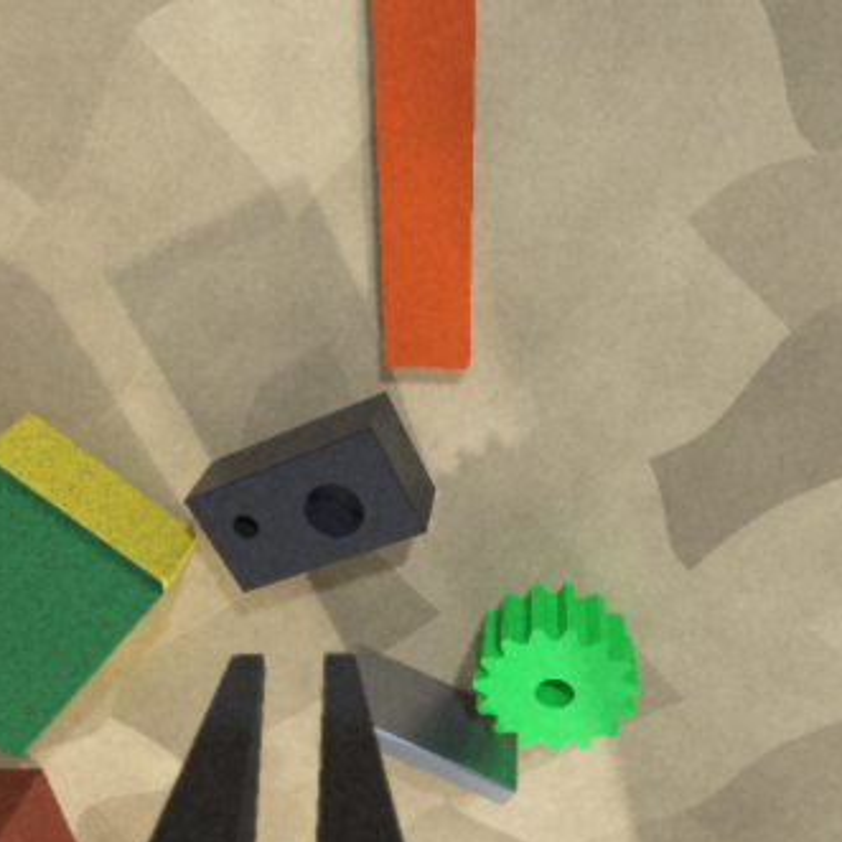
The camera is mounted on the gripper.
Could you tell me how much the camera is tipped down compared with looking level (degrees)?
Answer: 65°.
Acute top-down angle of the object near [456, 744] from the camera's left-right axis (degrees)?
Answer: 25°.
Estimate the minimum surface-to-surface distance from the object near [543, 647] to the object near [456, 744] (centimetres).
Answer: 0.8 centimeters.
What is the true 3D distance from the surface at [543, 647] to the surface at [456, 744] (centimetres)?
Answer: 4.7 centimeters.
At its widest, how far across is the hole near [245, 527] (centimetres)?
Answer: 0.8 centimeters.
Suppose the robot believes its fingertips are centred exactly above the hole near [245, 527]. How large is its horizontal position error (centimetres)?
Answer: 5.7 centimeters.
